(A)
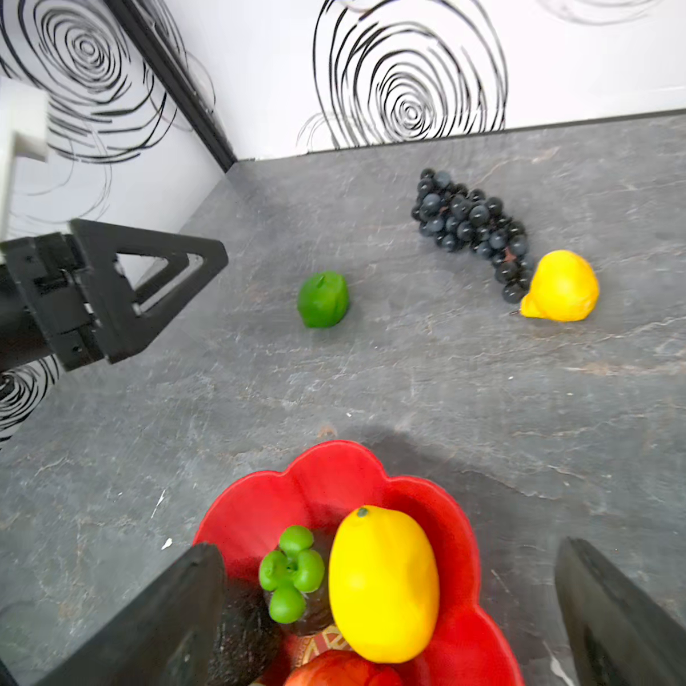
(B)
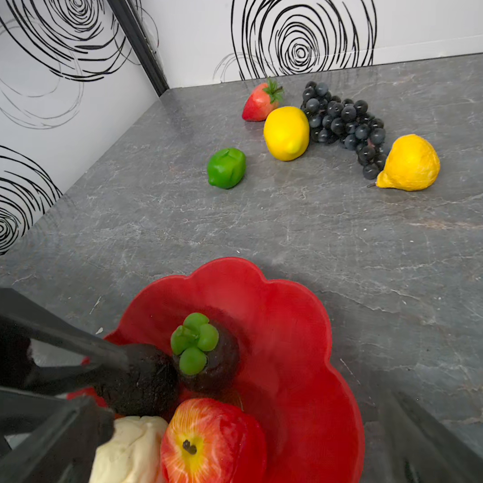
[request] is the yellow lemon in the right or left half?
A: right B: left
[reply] A
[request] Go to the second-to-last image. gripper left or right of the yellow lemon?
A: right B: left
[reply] B
